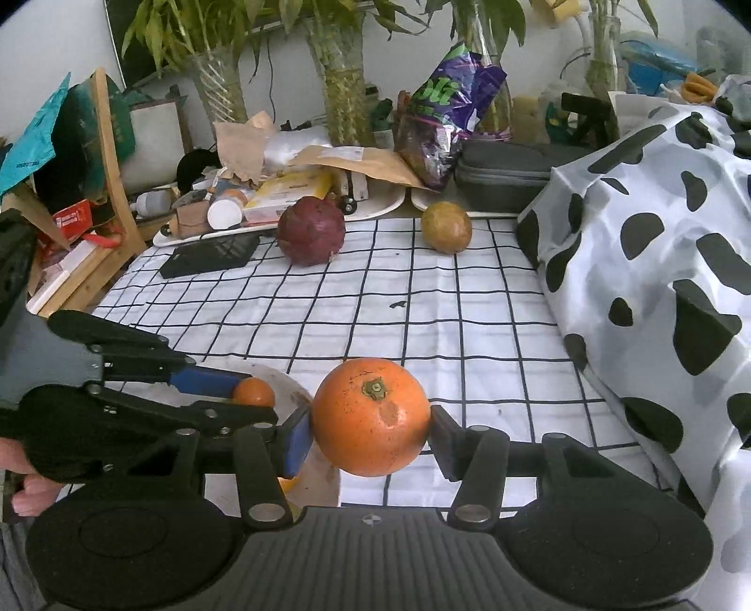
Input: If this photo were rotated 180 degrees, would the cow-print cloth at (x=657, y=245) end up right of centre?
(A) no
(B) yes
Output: (A) no
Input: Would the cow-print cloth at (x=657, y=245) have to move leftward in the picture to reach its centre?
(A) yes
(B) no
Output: (A) yes
